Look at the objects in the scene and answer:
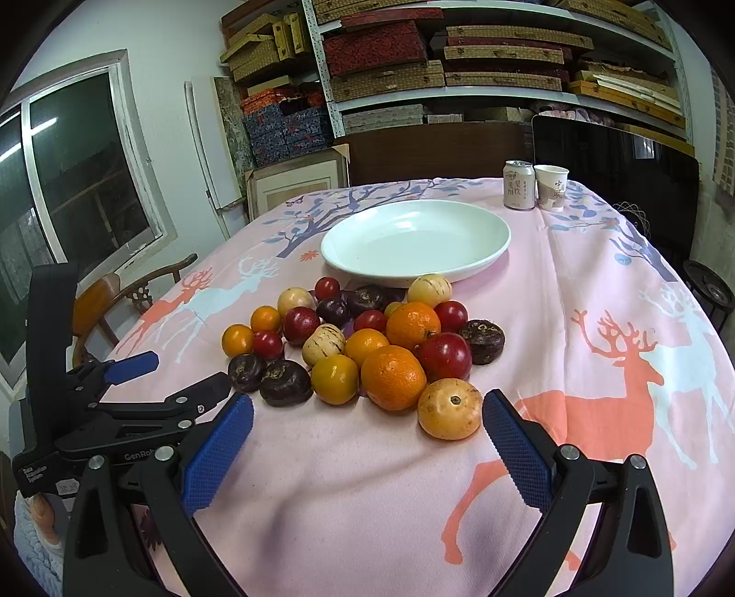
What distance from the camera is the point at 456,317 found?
23.9 cm

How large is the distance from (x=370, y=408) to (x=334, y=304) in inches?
4.62

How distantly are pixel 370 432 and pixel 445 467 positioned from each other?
0.061m

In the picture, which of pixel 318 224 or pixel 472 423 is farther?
pixel 318 224

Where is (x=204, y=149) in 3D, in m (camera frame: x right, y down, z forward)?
(-0.897, -0.892, 1.151)

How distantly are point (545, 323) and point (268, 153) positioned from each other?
1722 mm

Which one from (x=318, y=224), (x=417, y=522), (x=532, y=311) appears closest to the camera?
(x=417, y=522)

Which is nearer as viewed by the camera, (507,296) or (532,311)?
(532,311)

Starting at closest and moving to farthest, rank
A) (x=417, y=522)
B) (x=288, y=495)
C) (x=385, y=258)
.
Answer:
(x=417, y=522) < (x=288, y=495) < (x=385, y=258)

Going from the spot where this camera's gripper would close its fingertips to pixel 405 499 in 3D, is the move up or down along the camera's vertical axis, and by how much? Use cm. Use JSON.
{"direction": "down", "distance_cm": 7.4}

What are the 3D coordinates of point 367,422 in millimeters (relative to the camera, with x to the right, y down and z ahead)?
(-2, 80, 199)

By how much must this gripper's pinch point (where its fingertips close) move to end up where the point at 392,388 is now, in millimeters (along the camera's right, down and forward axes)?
(14, 12, 51)

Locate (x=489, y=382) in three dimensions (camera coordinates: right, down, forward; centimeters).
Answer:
(9.3, 5.3, 20.2)

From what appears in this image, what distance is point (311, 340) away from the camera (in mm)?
229

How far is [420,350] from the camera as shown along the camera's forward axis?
20.9 cm

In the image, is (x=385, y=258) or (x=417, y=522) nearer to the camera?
(x=417, y=522)

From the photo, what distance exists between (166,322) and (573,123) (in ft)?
4.647

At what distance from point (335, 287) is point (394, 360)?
6.11 inches

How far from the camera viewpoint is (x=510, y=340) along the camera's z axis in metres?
0.229

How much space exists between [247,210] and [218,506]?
1741mm

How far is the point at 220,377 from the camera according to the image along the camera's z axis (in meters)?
0.166

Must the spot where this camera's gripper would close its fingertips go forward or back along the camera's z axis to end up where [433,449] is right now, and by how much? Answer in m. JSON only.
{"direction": "forward", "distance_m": 0.040}

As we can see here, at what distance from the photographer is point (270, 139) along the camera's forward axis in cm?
136.8

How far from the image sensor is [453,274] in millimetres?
271

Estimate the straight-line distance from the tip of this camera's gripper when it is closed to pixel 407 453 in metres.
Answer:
0.077

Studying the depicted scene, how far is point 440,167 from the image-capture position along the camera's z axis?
113.3cm

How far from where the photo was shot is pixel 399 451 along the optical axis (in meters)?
0.175
